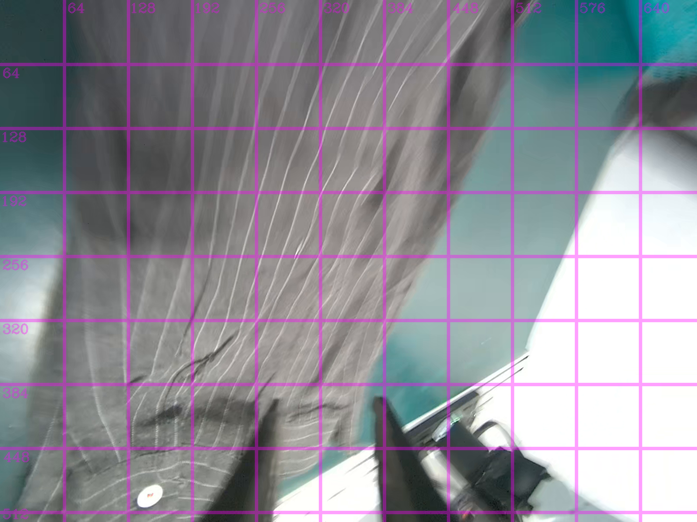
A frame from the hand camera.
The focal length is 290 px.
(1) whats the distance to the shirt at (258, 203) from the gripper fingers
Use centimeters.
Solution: 9.7 cm
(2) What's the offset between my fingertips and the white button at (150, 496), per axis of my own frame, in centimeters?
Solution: left 9.8 cm, then down 9.6 cm, then forward 2.8 cm
